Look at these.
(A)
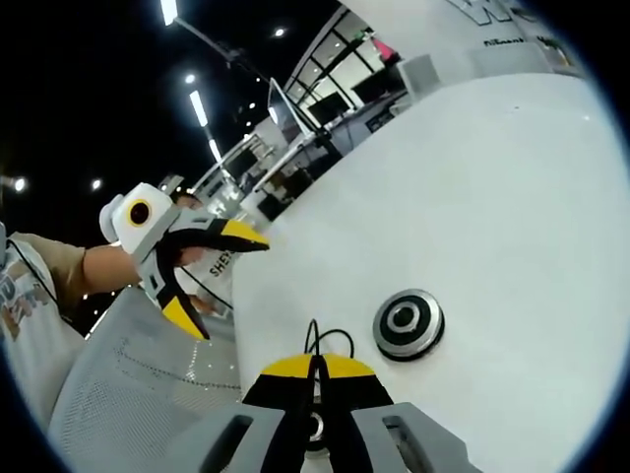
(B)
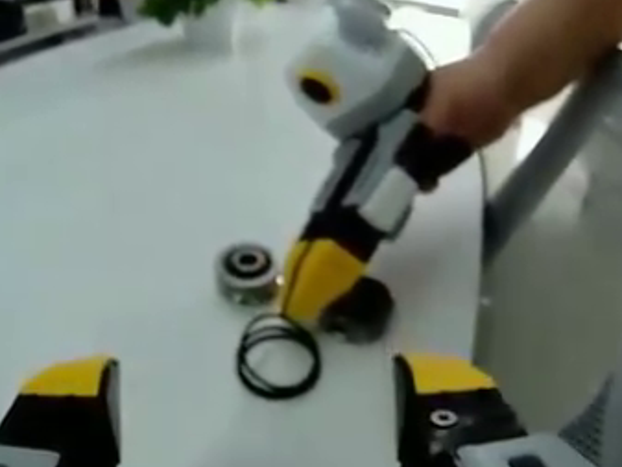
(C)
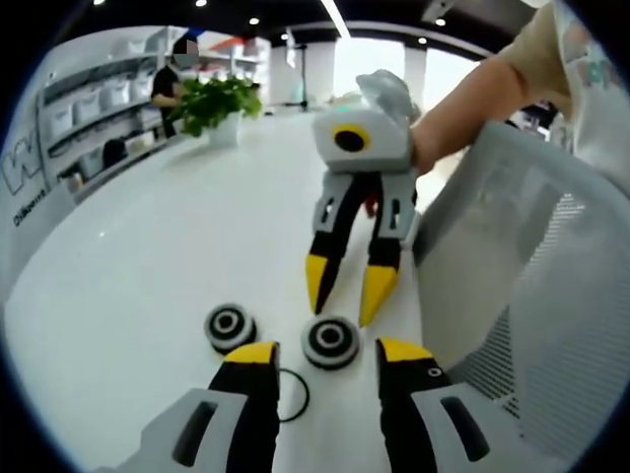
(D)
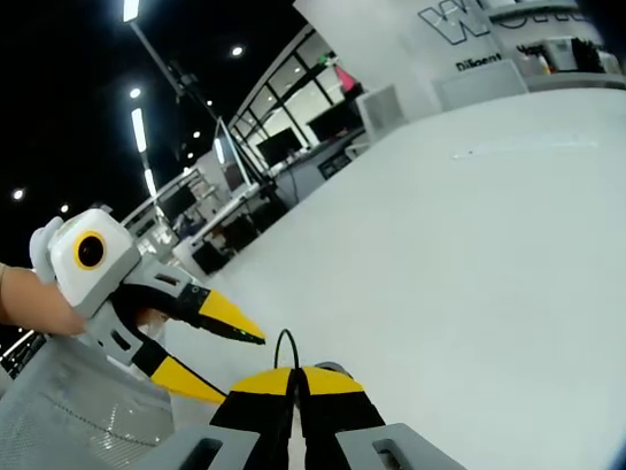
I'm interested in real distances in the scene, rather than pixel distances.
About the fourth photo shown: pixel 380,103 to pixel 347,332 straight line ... 64.1 inches.
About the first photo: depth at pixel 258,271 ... 13.9 inches.
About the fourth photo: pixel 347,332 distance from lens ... 7.8 inches.
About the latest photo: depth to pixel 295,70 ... 111.8 inches.
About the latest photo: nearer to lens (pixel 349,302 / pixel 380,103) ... Pixel 349,302.
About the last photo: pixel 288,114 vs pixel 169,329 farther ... Pixel 288,114.
